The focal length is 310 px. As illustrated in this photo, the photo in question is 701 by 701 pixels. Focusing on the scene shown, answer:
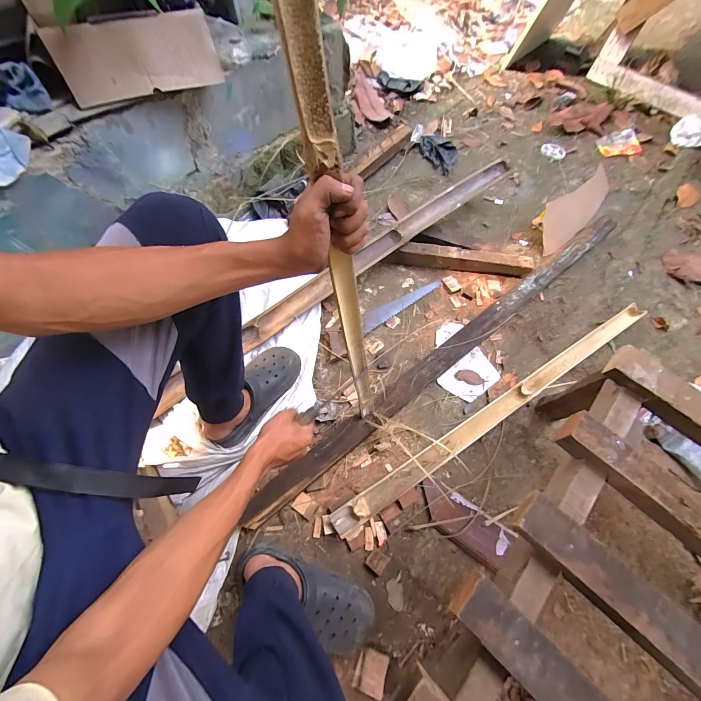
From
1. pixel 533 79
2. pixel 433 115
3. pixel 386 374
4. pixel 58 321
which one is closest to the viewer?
pixel 58 321

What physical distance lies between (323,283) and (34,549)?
73.8 cm

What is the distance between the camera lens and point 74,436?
348 mm

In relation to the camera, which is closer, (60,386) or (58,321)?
(58,321)

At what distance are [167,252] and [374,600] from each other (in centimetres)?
71.8

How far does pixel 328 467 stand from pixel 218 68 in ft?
3.259

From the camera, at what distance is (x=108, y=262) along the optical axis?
0.301 m

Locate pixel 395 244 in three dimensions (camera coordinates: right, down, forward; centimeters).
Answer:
(13.5, -31.9, 93.5)

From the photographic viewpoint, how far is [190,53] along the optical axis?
2.293ft

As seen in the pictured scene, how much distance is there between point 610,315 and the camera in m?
0.937

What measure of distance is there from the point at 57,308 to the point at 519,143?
1.680 meters

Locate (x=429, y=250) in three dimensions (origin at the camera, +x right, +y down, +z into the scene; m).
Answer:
(0.246, -0.313, 0.970)

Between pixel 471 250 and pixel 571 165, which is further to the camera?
pixel 571 165

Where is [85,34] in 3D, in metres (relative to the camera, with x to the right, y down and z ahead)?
(-0.540, -0.644, 0.632)

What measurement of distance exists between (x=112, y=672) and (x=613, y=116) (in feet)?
7.197

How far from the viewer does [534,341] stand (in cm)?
91.2

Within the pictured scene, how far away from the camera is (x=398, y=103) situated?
4.637 ft

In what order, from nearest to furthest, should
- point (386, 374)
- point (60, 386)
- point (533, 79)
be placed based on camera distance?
point (60, 386) < point (386, 374) < point (533, 79)

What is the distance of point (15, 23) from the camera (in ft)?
2.127

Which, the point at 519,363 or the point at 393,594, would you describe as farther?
the point at 519,363

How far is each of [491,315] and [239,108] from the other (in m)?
0.944

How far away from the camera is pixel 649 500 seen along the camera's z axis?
0.447m

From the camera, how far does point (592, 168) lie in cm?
128.7
